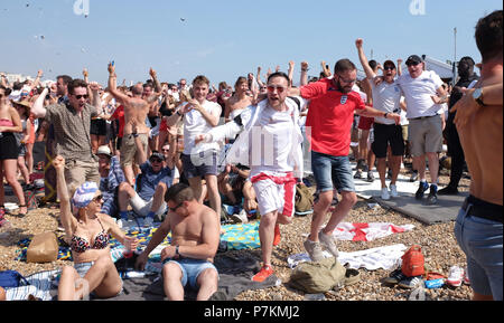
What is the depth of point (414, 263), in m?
4.184
